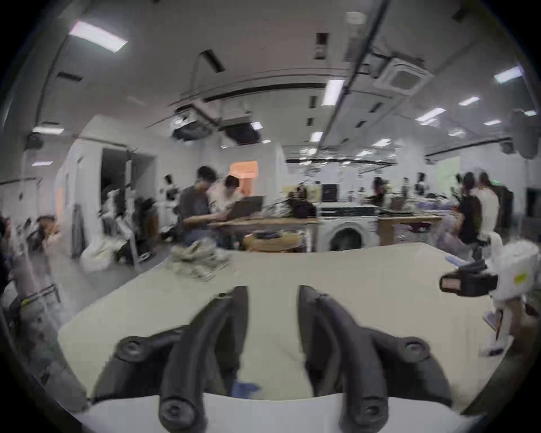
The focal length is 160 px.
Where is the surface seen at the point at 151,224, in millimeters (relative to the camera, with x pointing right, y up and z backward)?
(-3431, -207, -3800)

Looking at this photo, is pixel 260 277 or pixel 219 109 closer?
pixel 260 277

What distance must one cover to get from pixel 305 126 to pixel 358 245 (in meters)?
8.016

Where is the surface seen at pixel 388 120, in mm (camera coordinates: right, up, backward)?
(5284, 4363, -5084)

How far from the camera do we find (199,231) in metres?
1.547

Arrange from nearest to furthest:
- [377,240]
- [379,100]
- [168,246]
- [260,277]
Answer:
[260,277], [377,240], [168,246], [379,100]

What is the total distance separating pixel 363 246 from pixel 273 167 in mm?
5367

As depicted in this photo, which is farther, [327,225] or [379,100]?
[379,100]

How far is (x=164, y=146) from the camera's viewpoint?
13.317ft

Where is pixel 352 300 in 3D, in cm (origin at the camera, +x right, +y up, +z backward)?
(30.5, -31.3, -50.1)

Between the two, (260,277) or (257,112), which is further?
(257,112)

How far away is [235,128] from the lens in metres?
4.772

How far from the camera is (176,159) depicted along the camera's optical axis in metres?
4.621

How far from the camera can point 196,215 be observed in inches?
61.86

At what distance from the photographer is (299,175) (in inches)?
309.77

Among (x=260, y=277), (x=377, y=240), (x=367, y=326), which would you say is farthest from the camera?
(x=377, y=240)

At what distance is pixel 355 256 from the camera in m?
0.916

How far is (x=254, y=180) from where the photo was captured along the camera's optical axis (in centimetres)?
634.5

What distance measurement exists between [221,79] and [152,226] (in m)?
5.272

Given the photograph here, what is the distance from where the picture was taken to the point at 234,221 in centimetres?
148.2

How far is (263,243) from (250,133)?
4810 mm

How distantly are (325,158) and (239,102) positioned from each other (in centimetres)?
500.6

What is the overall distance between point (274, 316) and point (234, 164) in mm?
6487
